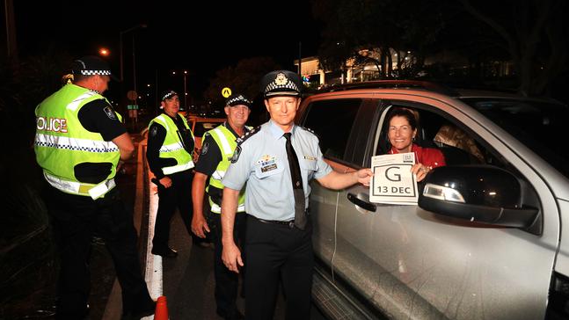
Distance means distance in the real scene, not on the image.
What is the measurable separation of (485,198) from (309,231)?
1113mm

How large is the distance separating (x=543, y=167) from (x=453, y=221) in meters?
0.43

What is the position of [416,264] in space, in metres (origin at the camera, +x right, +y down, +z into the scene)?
(0.67, 0.53, 2.19)

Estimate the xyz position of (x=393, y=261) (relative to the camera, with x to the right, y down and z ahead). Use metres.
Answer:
(0.60, 0.56, 2.38)

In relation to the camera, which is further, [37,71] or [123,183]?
[123,183]

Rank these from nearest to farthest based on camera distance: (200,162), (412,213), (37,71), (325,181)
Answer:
(412,213) < (325,181) < (200,162) < (37,71)

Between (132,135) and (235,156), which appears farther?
(132,135)

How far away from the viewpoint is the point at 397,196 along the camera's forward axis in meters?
2.29

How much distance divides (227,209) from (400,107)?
4.45ft

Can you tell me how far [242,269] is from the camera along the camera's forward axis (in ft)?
13.6

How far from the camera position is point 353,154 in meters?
3.06

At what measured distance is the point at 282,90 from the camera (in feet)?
7.70

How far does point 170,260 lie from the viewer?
495cm

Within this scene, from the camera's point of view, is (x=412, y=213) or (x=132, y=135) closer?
(x=412, y=213)

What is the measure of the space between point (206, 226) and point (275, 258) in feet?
3.77

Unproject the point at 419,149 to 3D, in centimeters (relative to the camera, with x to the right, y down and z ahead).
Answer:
(97, -8, 310)

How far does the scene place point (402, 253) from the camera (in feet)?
7.55

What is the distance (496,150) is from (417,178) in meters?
0.43

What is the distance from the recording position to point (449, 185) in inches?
66.1

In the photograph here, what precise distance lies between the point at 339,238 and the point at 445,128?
4.16 feet

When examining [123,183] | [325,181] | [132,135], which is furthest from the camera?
[132,135]

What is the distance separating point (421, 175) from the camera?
7.52ft

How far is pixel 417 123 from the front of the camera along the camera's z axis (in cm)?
300
